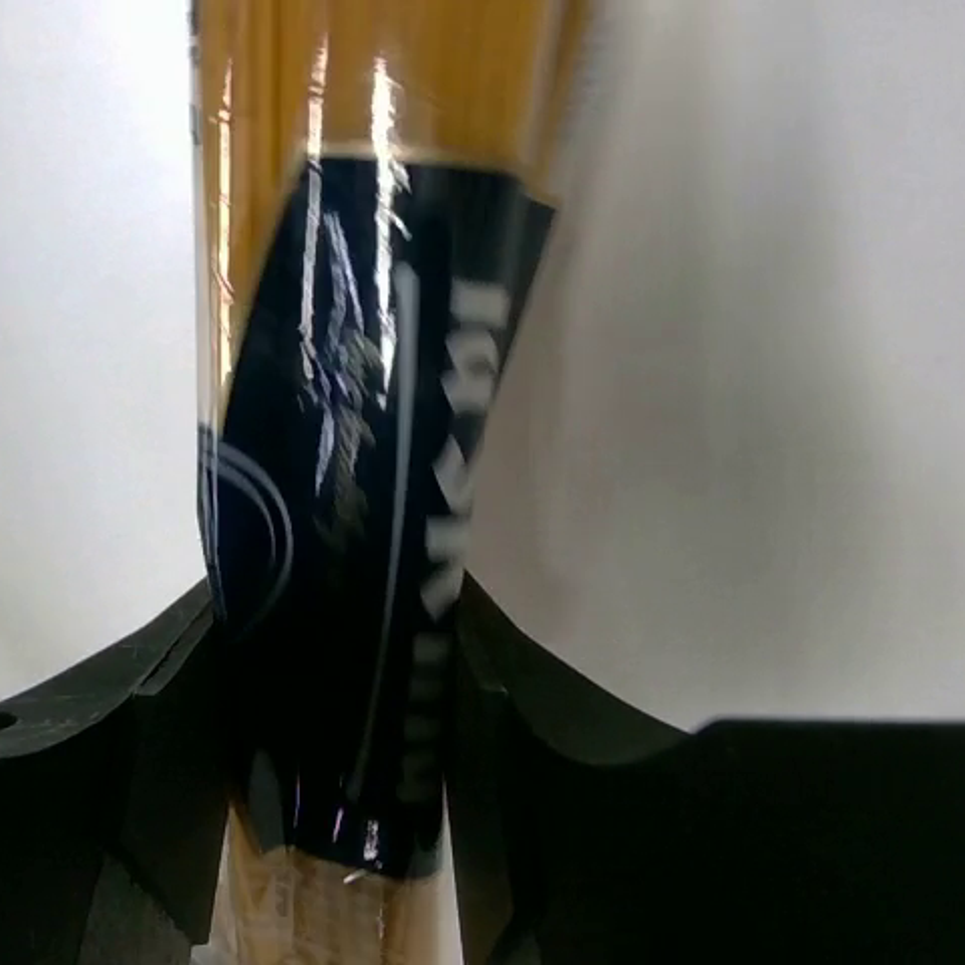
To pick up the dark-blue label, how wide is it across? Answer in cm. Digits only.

3.5

